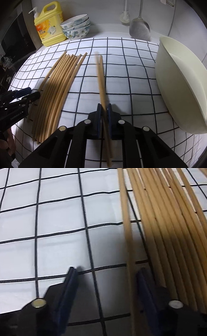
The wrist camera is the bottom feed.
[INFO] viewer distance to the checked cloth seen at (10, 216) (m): 0.155
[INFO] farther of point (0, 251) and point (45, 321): point (0, 251)
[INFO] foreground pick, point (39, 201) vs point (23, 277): point (23, 277)
